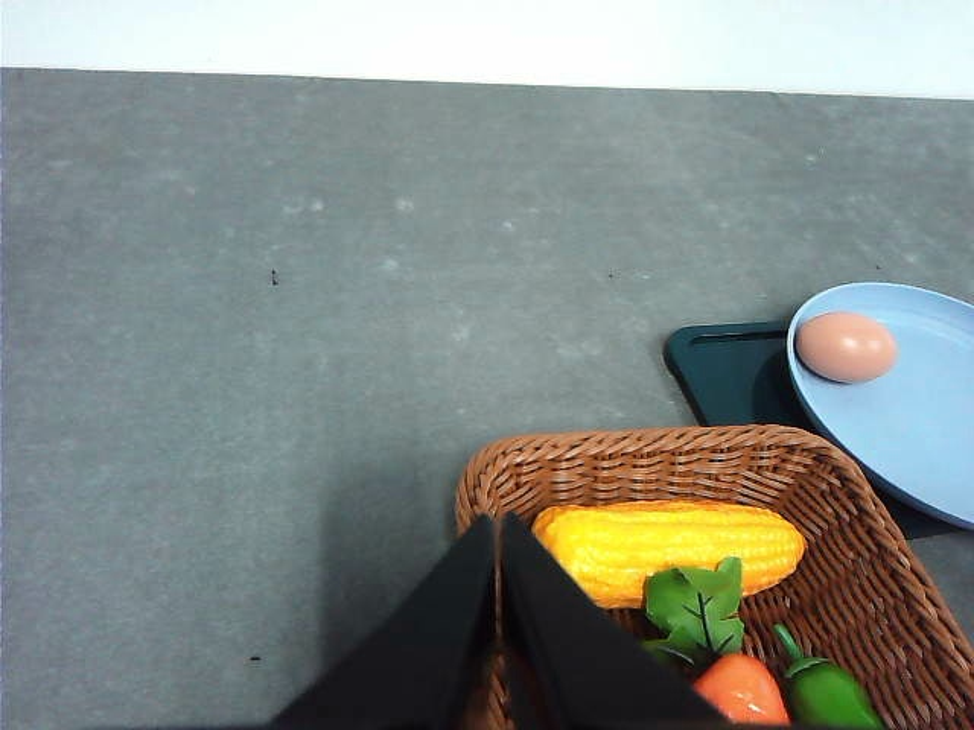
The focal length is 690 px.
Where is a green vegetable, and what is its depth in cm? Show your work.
Position in the image: (691, 601)
Endpoints: (692, 567), (694, 661)
Size in the image = sqrt((694 - 692)^2 + (661 - 567)^2) = 94 px
True size ≈ 3.8 cm
Distance = focal length * true size / size in the image = 690 * 3.8 / 94 = 27.9 cm
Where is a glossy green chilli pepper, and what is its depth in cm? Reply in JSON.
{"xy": [827, 695], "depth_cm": 27.7}
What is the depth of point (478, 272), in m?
0.507
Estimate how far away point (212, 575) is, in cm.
32.9
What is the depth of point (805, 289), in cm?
54.4
